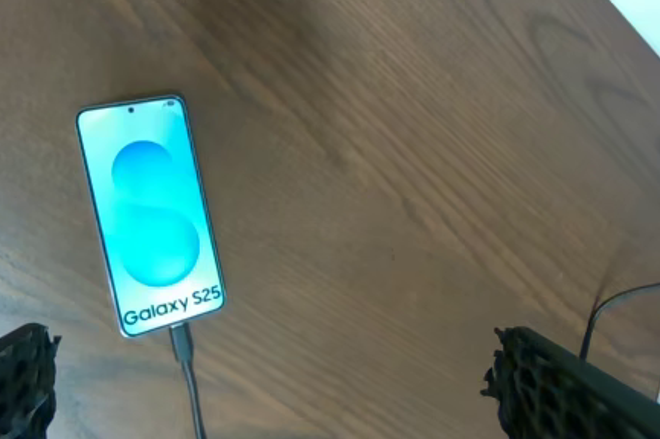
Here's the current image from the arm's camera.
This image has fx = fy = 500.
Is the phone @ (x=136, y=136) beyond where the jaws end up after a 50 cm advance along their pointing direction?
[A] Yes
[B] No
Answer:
[B] No
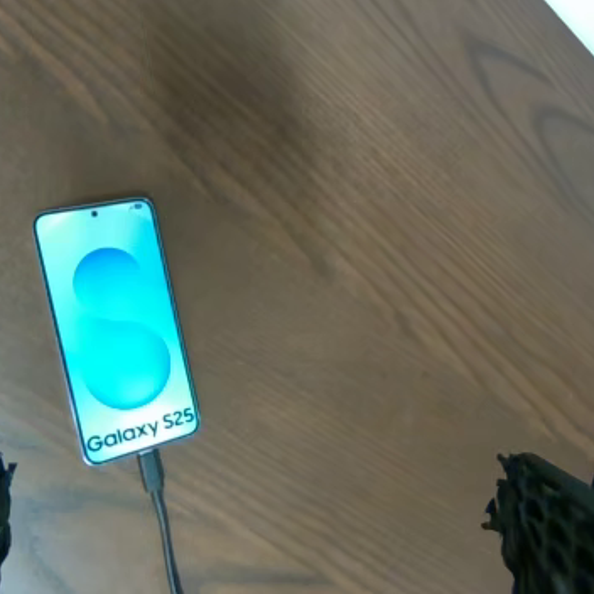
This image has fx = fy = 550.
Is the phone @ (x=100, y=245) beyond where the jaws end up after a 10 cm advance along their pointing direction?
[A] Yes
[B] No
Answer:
[A] Yes
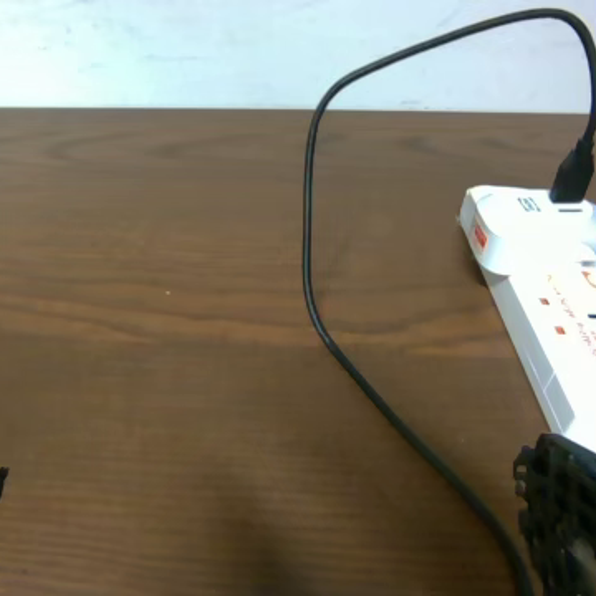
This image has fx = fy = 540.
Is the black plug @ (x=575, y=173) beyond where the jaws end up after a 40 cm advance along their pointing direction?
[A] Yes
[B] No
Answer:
[B] No
